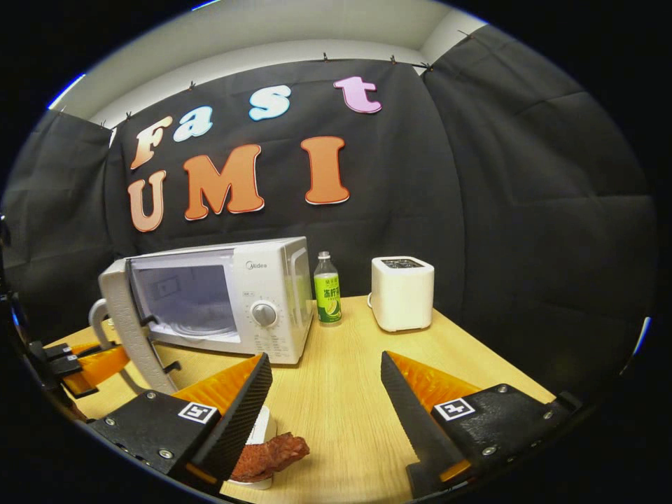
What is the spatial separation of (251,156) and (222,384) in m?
0.83

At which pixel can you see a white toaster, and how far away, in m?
(402,293), 0.429 m

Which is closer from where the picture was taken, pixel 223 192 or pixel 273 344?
pixel 273 344

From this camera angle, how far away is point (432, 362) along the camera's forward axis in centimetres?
32.2

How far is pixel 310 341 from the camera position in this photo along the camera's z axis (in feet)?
1.51

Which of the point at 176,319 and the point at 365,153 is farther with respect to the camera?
the point at 365,153

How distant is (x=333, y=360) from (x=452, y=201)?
0.74 m

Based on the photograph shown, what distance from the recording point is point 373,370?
12.93 inches

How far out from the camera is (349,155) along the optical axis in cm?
72.9

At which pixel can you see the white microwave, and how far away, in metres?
[265, 294], 0.327 metres

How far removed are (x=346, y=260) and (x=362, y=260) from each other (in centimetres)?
5.7

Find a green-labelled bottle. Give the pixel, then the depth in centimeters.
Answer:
[327, 289], 52.3 centimeters

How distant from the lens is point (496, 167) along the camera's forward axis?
572 millimetres

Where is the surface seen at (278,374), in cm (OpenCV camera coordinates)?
(-10.0, 24.9, 33.1)

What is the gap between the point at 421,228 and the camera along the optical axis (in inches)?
30.14

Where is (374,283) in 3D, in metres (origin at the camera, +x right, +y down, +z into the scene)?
(0.098, 0.088, 0.547)

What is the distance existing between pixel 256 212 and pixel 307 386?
65.5 cm

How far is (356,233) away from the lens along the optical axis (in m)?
0.77

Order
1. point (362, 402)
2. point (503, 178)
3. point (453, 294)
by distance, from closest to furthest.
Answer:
point (362, 402) → point (503, 178) → point (453, 294)

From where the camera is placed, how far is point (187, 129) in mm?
682
